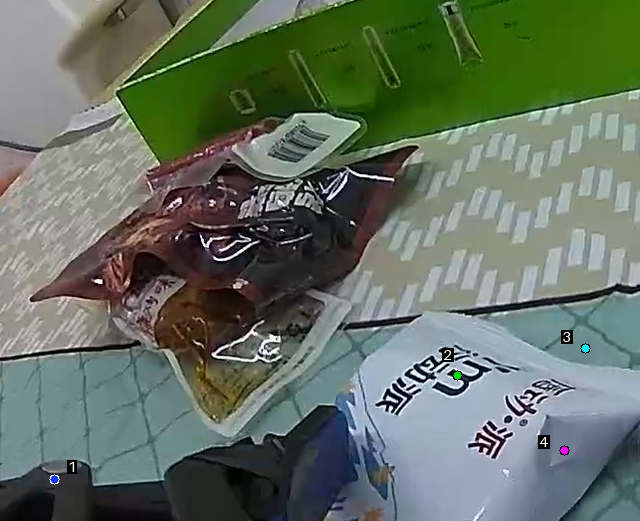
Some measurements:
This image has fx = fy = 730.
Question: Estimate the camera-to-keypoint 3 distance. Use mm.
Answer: About 187mm.

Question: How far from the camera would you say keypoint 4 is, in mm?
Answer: About 128mm.

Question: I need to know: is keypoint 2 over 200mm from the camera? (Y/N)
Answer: N.

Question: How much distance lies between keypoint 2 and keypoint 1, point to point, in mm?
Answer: About 83mm.

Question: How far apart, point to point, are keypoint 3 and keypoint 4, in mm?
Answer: About 65mm.

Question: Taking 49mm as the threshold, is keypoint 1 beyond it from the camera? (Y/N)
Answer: Y.

